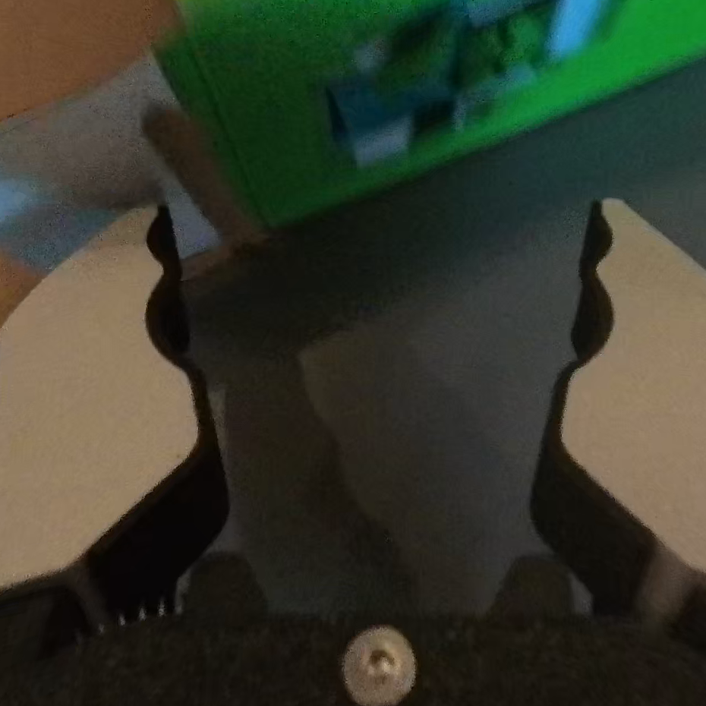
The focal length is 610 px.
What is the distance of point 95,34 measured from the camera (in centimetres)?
19.2

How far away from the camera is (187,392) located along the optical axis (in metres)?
0.08

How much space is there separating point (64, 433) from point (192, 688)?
37 millimetres

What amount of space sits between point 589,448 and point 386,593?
0.330 ft

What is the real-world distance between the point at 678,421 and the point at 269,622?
0.05 metres

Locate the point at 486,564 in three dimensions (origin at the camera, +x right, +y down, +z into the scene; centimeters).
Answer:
(3.4, 5.0, 16.2)

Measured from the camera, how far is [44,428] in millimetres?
79

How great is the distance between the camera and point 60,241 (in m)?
0.12

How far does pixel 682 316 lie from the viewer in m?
0.09

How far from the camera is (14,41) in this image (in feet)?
0.63

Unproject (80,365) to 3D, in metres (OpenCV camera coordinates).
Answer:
(-0.037, 0.001, 0.087)

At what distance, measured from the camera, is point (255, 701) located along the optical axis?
54mm

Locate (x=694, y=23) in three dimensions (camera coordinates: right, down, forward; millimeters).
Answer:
(101, -97, 160)

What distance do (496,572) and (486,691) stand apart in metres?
0.11

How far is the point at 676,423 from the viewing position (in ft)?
0.25

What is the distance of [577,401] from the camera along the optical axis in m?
0.08
